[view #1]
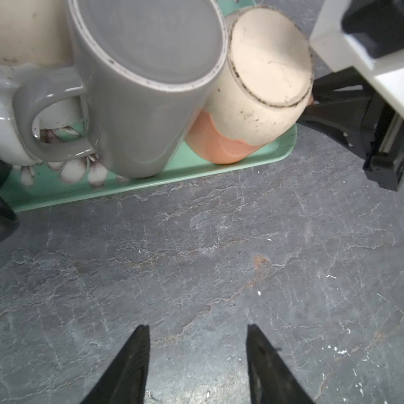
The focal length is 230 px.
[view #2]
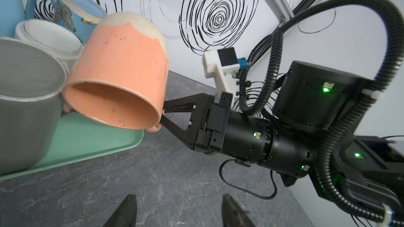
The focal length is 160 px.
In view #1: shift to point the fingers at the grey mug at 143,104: 24 millimeters to the left, 79 millimeters up
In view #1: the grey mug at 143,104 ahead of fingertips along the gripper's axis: 54 millimeters
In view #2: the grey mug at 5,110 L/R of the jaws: left
